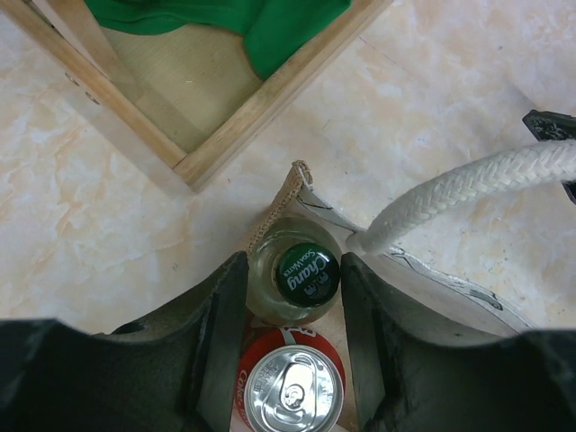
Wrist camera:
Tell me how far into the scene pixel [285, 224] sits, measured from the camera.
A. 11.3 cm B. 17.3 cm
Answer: B
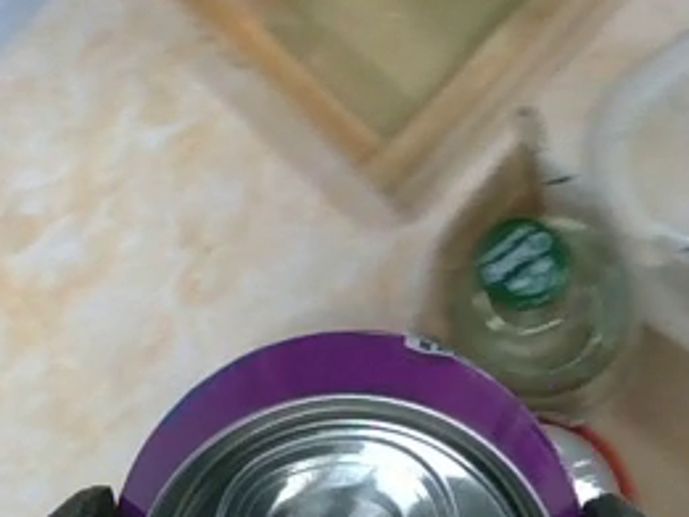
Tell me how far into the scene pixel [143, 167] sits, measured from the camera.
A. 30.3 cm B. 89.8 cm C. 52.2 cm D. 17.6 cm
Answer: C
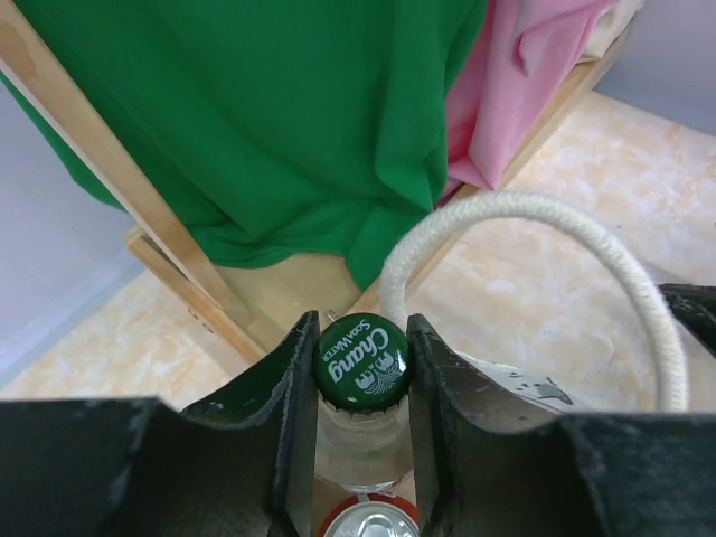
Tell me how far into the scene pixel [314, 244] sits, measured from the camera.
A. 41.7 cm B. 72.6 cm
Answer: A
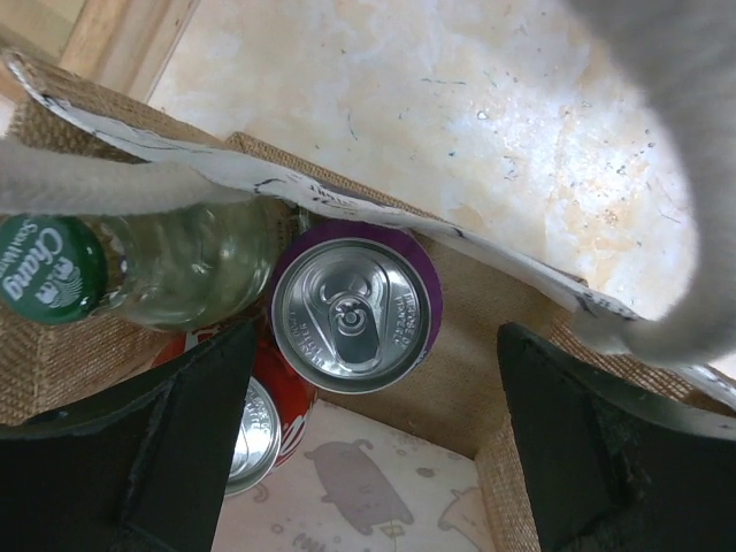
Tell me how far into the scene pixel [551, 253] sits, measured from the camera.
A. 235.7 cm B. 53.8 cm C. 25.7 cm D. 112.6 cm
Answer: C
